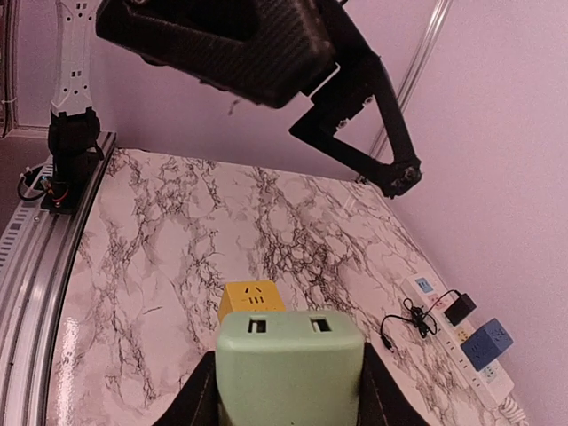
**Compute the depth of the spot at [227, 169] in camera coordinates. [centimetres] No need to be exact.**
70 cm

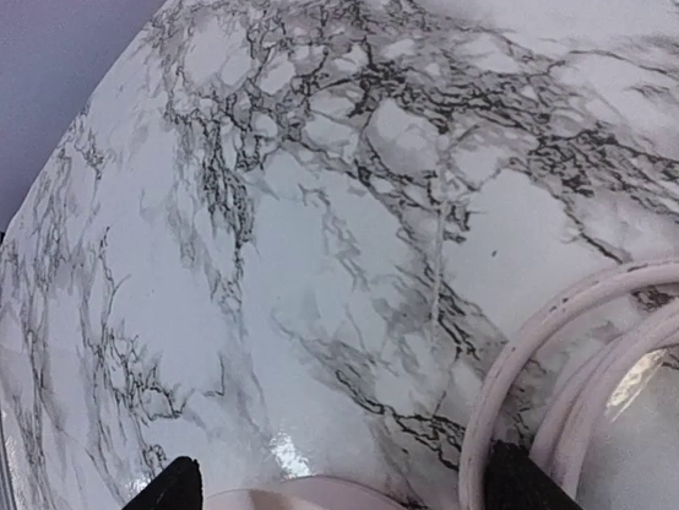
**Compute the depth of the spot at [413, 144] in camera coordinates. [centimetres] No need to be exact.**
15 cm

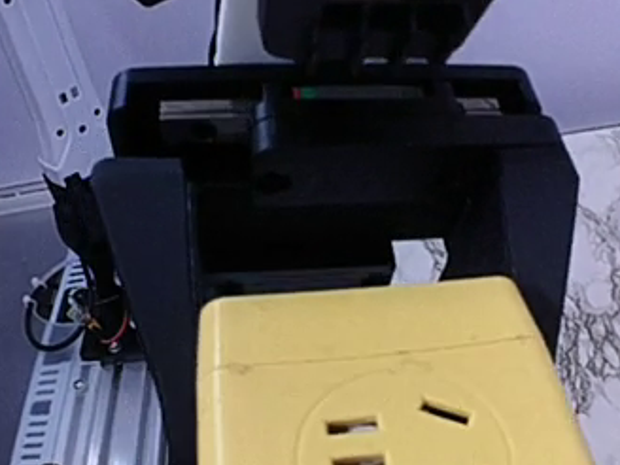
**Compute the depth of the spot at [280, 422] in camera coordinates. [centimetres] No need to be exact.**
9 cm

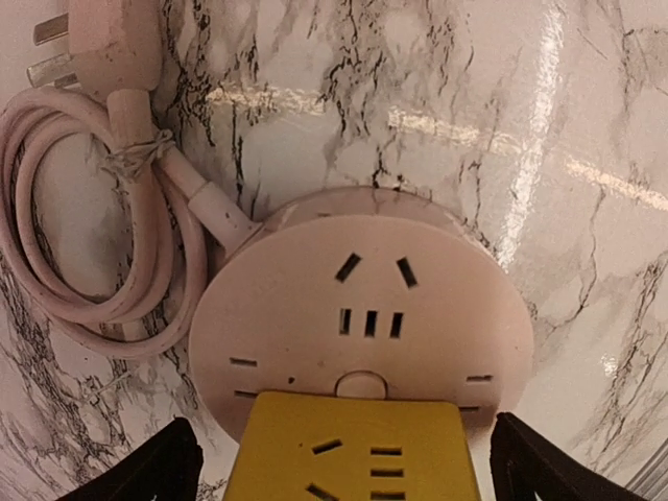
**Compute the depth of the spot at [549, 295] in camera coordinates. [centimetres] No need to be exact.**
11 cm

